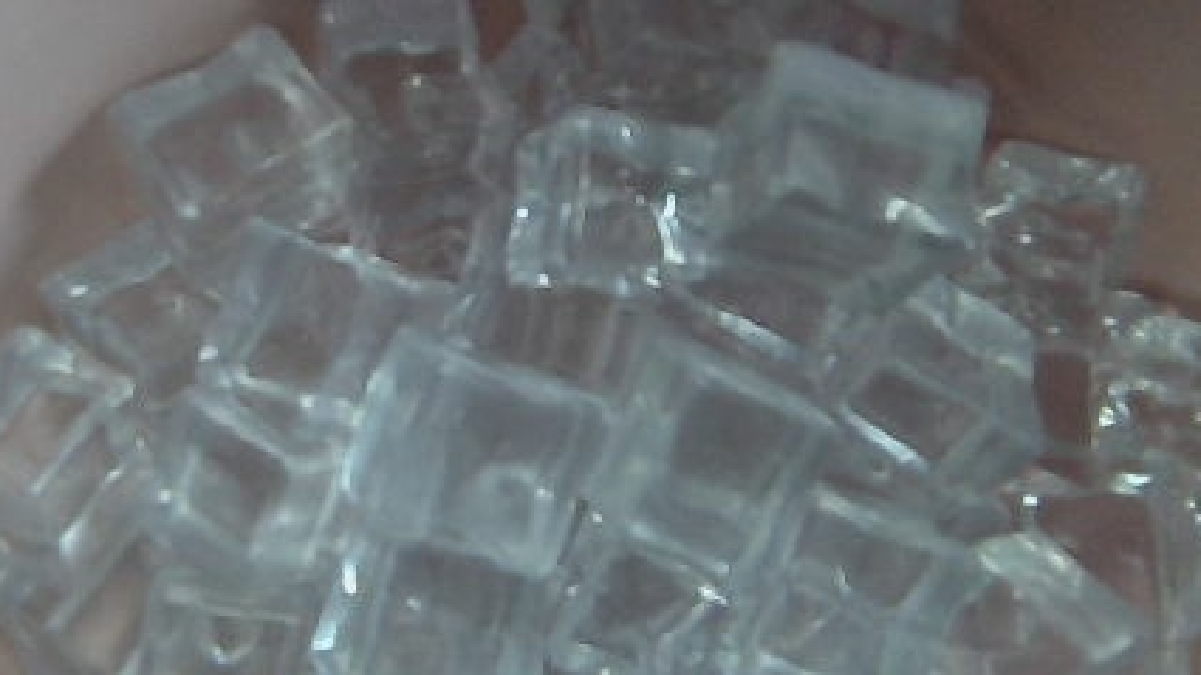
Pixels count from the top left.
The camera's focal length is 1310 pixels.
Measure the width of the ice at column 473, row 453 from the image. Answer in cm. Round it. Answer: 3
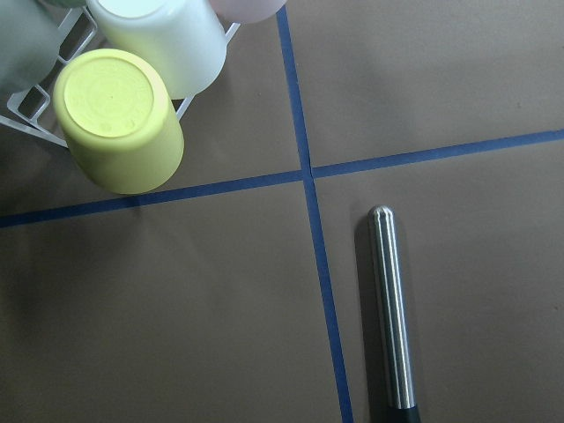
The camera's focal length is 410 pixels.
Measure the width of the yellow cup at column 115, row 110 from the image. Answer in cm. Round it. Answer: 6
